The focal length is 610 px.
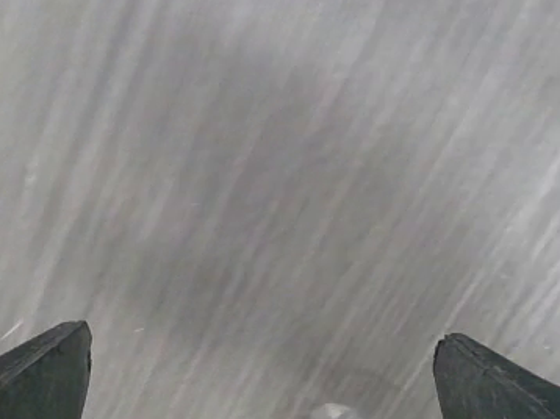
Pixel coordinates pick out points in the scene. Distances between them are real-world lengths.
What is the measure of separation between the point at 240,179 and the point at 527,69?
94mm

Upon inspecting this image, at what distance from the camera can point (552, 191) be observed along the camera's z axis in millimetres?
186

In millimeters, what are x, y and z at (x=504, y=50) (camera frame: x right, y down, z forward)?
(66, -46, 185)

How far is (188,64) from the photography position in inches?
8.08

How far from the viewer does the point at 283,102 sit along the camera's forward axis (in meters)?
0.200

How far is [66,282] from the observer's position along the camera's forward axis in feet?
0.739

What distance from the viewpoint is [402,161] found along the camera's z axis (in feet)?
0.637

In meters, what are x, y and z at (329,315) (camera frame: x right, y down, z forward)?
(0.017, 0.036, 0.205)

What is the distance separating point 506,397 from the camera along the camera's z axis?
0.339 feet

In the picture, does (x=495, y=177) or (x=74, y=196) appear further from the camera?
(x=74, y=196)

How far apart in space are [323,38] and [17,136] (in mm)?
114

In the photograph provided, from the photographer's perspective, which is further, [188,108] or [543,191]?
[188,108]

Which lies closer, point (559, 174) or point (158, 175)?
point (559, 174)

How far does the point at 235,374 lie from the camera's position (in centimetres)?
21.5

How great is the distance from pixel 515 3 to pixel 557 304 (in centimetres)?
9.1

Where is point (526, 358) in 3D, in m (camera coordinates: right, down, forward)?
(0.079, 0.048, 0.193)

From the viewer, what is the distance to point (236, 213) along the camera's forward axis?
8.18 inches

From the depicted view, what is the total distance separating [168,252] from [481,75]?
11.6 cm

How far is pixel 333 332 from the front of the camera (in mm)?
205

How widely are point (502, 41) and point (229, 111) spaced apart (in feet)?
0.281
